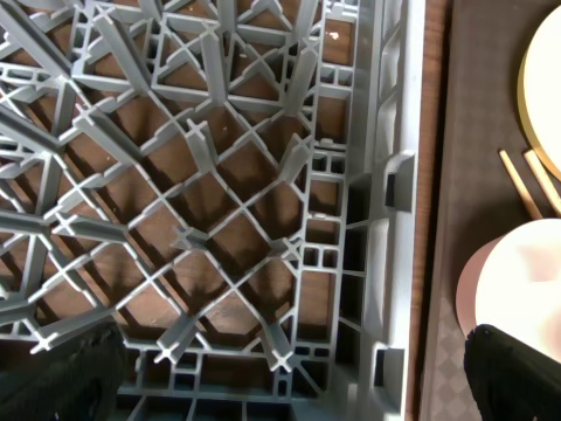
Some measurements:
Question: dist pixel (503, 131) to pixel (272, 305)? I need it in centimetres.
Answer: 23.0

Question: Range to pixel (321, 346)? I need it in centimetres.
Answer: 25.6

Question: Estimate the camera's range to pixel (272, 305). I need it in centimetres.
Answer: 26.8

Question: the camera and pixel (457, 184) less than 70 centimeters apart?
Answer: yes

